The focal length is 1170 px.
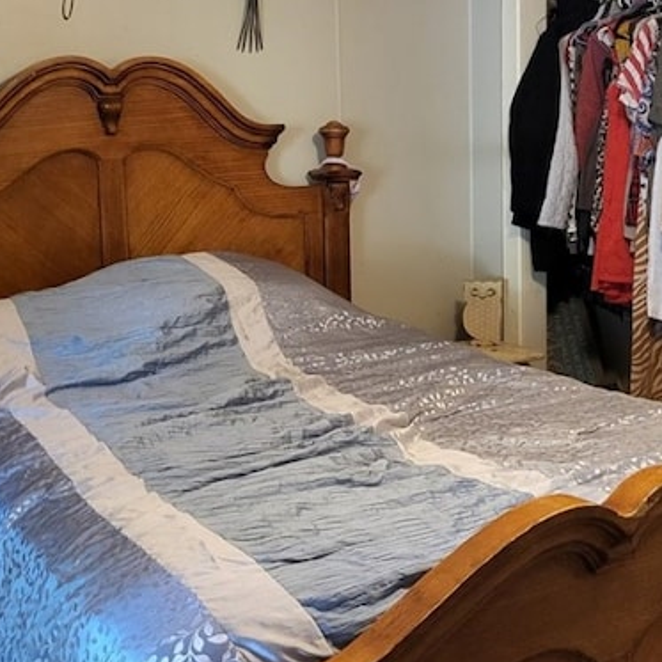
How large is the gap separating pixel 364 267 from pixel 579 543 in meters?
2.18

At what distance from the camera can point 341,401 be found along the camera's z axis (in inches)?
101

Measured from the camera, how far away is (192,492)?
2033 millimetres

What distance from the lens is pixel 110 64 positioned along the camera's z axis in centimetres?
321

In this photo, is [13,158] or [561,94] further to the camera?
[561,94]

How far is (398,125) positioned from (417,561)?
2.26 metres

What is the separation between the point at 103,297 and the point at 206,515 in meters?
1.09

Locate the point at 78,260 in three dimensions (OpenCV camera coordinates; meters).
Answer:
(-0.68, -0.19, 3.18)

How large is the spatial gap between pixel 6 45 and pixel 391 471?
169 cm

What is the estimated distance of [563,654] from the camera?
1675 mm

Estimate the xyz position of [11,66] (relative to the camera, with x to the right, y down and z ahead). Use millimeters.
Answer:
(-842, -698, 3087)

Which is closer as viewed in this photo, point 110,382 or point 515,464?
point 515,464

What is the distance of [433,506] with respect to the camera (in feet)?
6.27

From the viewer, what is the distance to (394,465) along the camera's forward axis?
2148 millimetres

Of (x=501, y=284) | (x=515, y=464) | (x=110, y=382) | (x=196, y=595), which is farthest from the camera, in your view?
(x=501, y=284)

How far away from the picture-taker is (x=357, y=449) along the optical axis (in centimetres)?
224

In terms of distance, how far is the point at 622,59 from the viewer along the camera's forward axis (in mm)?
3467

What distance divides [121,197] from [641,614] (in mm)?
1955

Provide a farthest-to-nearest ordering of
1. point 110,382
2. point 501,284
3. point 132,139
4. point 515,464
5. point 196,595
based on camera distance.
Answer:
1. point 501,284
2. point 132,139
3. point 110,382
4. point 515,464
5. point 196,595

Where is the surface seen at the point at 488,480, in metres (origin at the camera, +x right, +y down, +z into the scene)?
(0.28, 0.26, 2.03)

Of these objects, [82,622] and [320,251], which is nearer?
[82,622]

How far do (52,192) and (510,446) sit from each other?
1.52 meters

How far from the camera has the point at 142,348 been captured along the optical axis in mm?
2739
